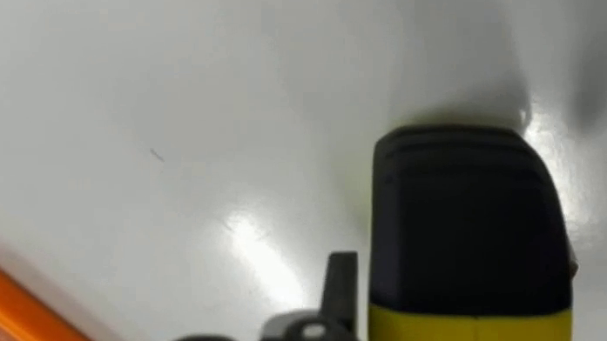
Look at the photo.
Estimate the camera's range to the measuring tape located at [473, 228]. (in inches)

5.5 inches

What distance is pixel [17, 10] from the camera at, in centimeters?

18.3 centimeters

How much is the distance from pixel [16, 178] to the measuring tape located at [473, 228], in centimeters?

15.0 centimeters

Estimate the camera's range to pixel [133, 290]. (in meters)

0.237 meters

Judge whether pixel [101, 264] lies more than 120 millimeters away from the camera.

Yes

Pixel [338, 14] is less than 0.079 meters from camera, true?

No

